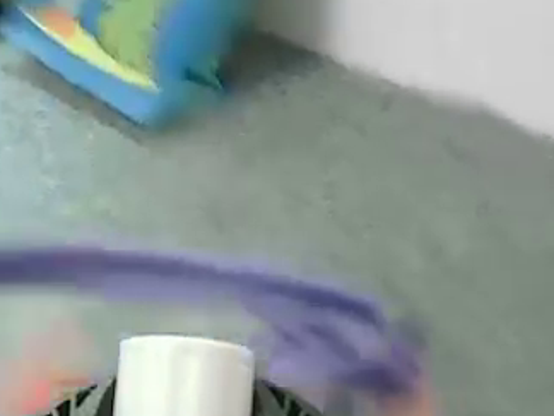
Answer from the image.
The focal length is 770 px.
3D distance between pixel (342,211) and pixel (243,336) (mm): 106
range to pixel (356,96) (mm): 542
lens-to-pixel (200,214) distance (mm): 455
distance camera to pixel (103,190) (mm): 478
